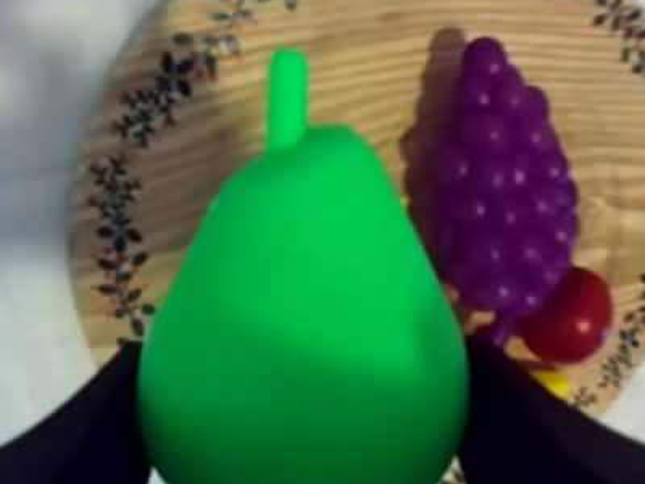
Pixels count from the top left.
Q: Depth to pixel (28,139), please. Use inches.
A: 9.8
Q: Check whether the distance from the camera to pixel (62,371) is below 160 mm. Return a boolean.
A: false
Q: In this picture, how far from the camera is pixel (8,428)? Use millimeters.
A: 289
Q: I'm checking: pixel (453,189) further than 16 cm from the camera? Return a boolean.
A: true
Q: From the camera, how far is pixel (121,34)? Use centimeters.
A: 24.4
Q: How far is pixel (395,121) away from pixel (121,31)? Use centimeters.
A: 12.6
